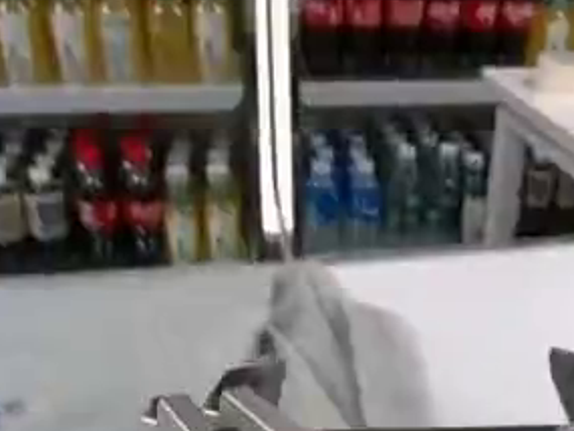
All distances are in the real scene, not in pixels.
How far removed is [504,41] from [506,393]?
3.216 ft

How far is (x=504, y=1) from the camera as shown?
1151 mm

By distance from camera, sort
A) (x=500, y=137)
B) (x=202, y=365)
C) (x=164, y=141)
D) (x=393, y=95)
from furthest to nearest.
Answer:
(x=164, y=141)
(x=393, y=95)
(x=500, y=137)
(x=202, y=365)

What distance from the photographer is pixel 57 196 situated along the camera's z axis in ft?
3.971

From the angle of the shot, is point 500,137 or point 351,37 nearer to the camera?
point 500,137

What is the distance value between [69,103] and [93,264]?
294 mm

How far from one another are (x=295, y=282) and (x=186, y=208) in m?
0.814

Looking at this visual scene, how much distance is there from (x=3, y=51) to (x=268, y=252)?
0.518m

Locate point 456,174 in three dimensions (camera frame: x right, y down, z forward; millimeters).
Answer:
(328, -80, 1259)

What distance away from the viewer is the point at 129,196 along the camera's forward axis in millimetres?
1216

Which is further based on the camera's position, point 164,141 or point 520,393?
point 164,141

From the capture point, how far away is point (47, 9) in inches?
44.16

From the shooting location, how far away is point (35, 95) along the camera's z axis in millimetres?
1125

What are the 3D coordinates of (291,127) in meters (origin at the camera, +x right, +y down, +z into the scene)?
(0.011, -0.143, 1.117)

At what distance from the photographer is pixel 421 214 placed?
129.0 cm

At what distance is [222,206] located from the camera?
124.6 cm

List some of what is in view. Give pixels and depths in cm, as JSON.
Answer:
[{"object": "shirt", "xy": [329, 341], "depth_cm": 38.3}]

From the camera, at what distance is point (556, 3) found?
3.777 feet
